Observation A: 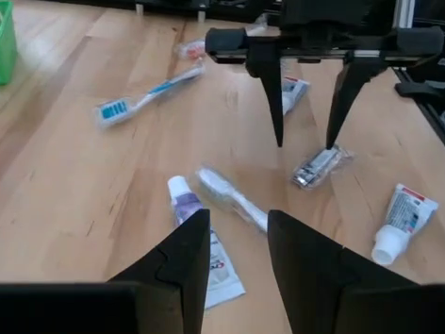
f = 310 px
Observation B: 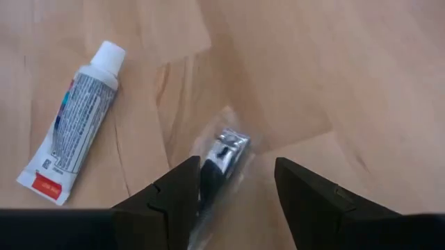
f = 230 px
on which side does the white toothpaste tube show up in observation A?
right

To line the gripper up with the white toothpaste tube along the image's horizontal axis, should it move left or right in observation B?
left

